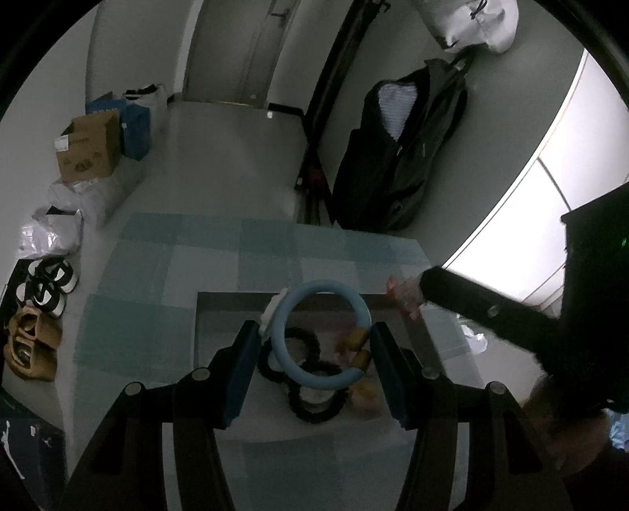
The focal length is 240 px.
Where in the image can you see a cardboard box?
(88, 147)

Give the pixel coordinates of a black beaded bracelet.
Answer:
(315,409)

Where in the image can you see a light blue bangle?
(280, 339)

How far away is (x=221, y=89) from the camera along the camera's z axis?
5.150 feet

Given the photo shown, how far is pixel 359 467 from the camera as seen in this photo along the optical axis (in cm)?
14.0

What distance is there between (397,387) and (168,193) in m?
1.011

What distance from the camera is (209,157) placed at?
1049mm

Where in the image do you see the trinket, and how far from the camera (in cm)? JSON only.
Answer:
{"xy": [405, 294], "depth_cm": 11.6}

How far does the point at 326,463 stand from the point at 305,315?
0.391 feet

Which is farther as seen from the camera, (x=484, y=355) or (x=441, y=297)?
(x=484, y=355)

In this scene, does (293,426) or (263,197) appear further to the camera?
(263,197)

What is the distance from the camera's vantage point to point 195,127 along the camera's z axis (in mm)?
1246

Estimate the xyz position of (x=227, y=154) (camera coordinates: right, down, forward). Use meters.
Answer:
(-0.454, -0.594, 1.113)

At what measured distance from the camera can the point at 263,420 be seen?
0.148 m

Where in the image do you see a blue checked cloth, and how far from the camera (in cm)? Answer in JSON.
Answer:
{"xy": [164, 267], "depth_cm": 20.0}

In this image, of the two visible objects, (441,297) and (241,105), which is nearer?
(441,297)

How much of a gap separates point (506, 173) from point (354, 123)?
0.704 meters

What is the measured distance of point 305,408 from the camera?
0.522 ft

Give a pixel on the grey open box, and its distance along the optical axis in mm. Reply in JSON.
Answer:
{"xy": [220, 298], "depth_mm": 148}

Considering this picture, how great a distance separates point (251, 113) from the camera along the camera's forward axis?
166.3cm

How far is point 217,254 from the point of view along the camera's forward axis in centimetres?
23.2

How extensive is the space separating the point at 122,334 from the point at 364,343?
0.599 ft

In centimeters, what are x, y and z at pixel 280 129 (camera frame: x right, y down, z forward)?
(-24.3, -100.4, 154.7)
